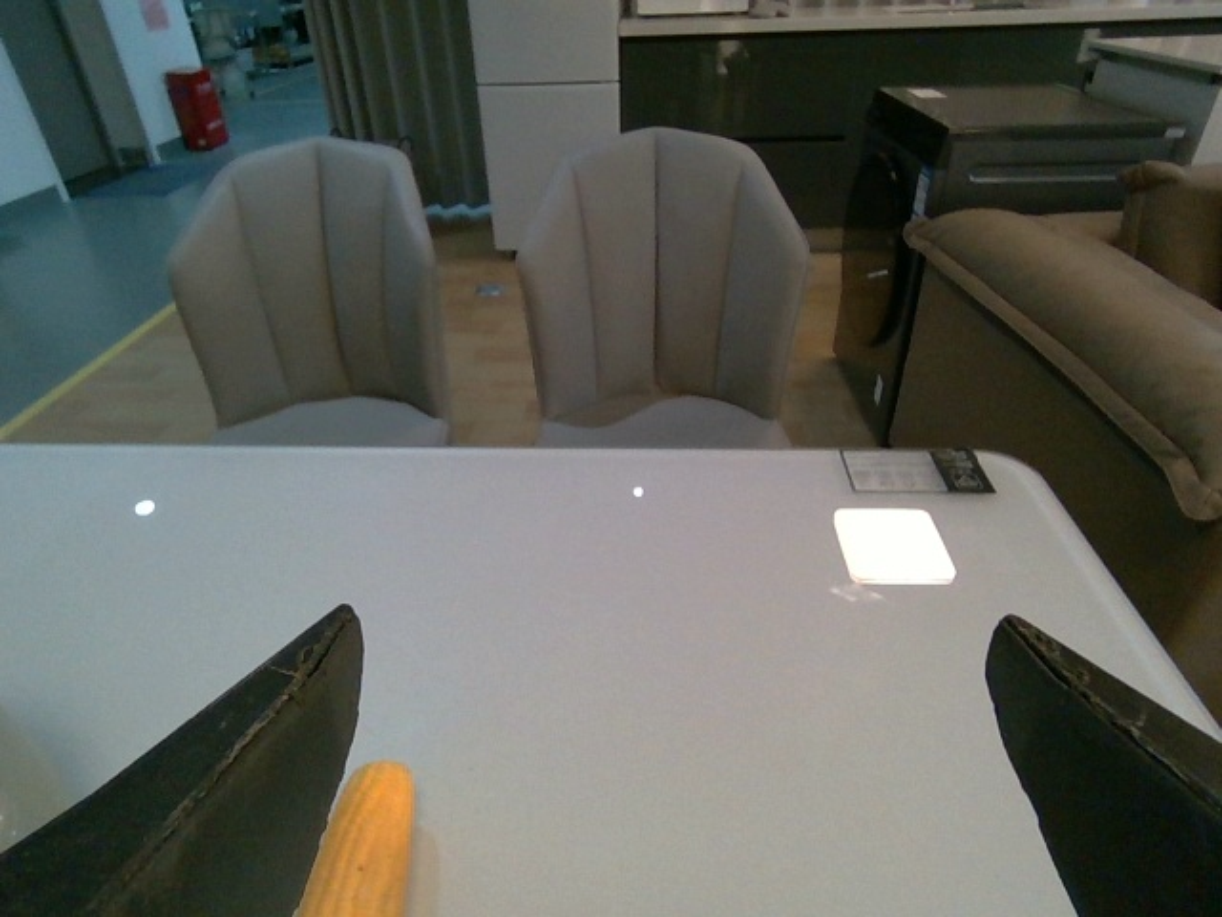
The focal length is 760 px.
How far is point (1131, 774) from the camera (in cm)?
7.6
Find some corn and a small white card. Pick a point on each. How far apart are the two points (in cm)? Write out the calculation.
Corn: at (358, 877), depth ~ 38.0 cm
Small white card: at (888, 545), depth ~ 68.7 cm
Difference across the image ~ 40.2 cm
Depth difference = 68.7 - 38.0 = 30.7 cm
Straight-line distance = sqrt(difference across the image**2 + depth difference**2) = sqrt(40.2**2 + 30.7**2) = 50.6 cm
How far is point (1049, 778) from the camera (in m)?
0.088
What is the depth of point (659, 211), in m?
1.158
